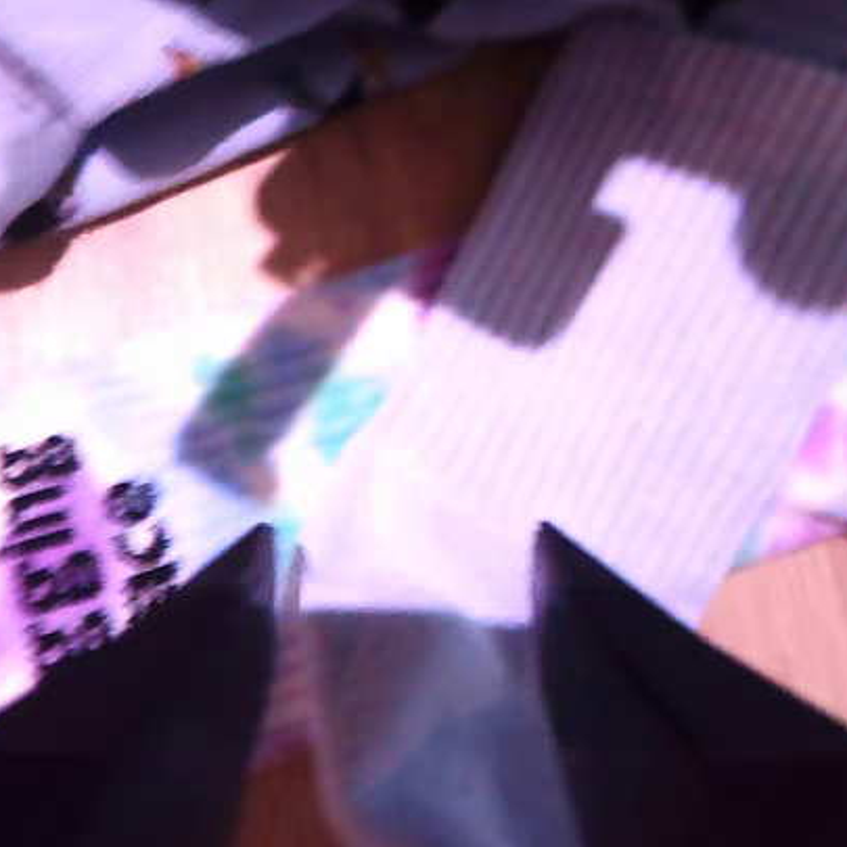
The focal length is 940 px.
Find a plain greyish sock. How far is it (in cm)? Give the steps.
Position in the image: (670, 270)
Opposite edges: (417, 356), (745, 532)
Size in pixels = √((745 - 417)² + (532 - 356)²) = 372 px
True size ≈ 6.6 cm
Distance = focal length × true size / size in pixels = 940 × 6.6 / 372 = 16.7 cm
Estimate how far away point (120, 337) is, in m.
0.17
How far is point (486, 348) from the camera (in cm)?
17.9
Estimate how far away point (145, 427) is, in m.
0.17
